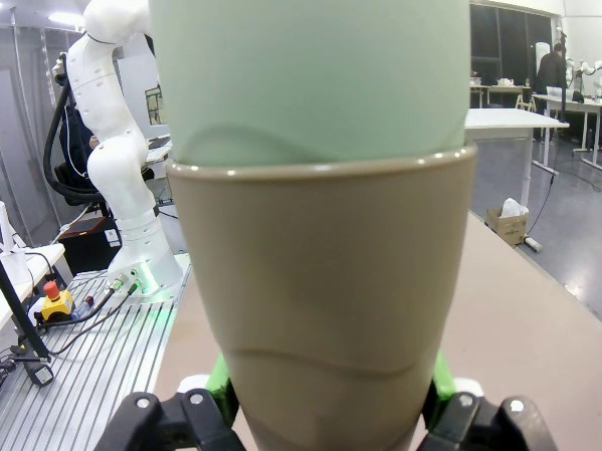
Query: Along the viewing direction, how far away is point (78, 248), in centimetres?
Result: approx. 214.2 cm
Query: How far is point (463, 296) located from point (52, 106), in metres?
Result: approx. 5.386 m
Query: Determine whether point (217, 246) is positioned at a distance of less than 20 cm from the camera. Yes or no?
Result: yes
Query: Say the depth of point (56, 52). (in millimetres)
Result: approx. 3876 mm
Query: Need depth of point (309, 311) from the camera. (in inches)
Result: approx. 2.9 in
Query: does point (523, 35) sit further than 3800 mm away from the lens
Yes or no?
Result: yes
